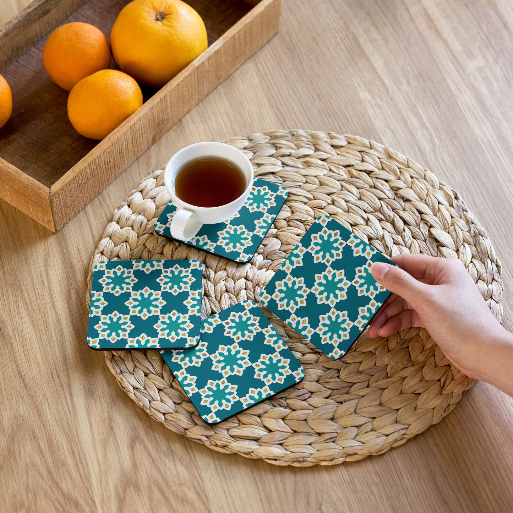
What's the actual width across the teal square coaster at (327, 287)? I need it in m. -> around 0.101 meters
Planning a pinch grasp on the orange at (102, 102): how wide is it? I need it in m. -> around 0.069 meters
I'm curious how wide the white ceramic teacup is. I need it in m. -> around 0.072 meters
Please work out how wide the round woven placemat is. I need it in m. -> around 0.332 meters
Taking depth into account, what's the distance between the white ceramic teacup at (203, 214) and the teal square coaster at (327, 287)? I need it in m. -> around 0.122 meters
What is the true 3D distance from the round woven placemat at (371, 366) to the orange at (102, 102)? I need it in m. -> around 0.332 meters
